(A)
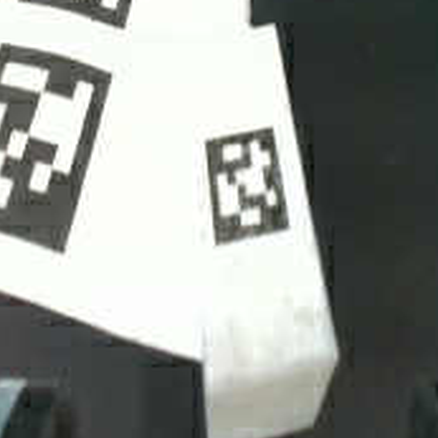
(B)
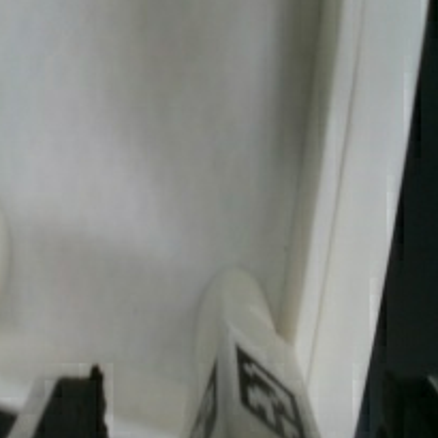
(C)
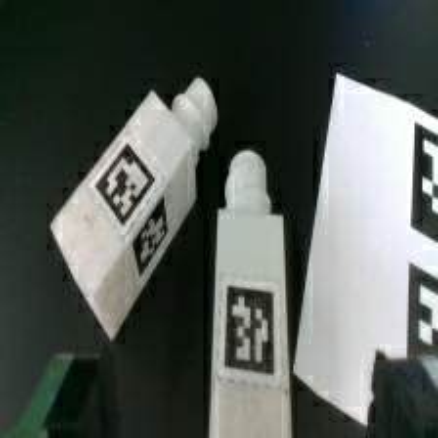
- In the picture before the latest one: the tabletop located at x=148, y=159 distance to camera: 14.2cm
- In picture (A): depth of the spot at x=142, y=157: 14.6cm
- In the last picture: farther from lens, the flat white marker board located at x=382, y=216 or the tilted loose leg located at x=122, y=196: the flat white marker board
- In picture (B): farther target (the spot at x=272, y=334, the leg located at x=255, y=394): the spot at x=272, y=334
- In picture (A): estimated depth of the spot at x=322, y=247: 13.6cm
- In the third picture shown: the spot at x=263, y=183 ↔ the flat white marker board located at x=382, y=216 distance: 7.6cm
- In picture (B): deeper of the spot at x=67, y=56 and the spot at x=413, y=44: the spot at x=67, y=56
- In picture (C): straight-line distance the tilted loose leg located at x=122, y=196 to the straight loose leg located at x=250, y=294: 6.5cm
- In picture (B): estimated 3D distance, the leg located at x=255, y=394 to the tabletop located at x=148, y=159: 7.7cm
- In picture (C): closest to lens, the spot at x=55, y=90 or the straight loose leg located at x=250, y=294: the straight loose leg located at x=250, y=294
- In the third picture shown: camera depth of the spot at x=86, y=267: 13.2cm
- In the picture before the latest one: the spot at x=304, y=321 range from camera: 12.3cm
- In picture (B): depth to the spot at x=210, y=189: 14.4cm
